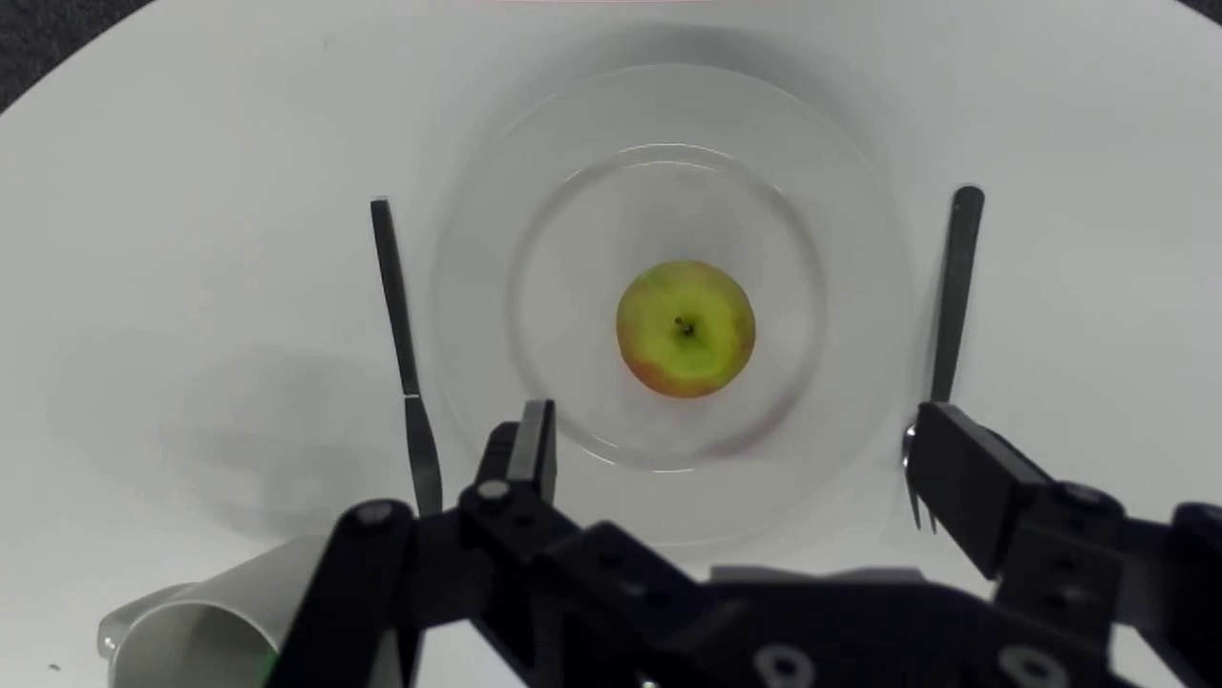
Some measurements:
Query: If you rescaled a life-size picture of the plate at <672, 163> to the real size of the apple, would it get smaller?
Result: yes
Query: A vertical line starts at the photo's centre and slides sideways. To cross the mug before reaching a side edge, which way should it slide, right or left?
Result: left
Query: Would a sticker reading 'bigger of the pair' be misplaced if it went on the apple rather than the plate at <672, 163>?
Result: yes
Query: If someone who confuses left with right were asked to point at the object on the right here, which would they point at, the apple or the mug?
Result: the mug
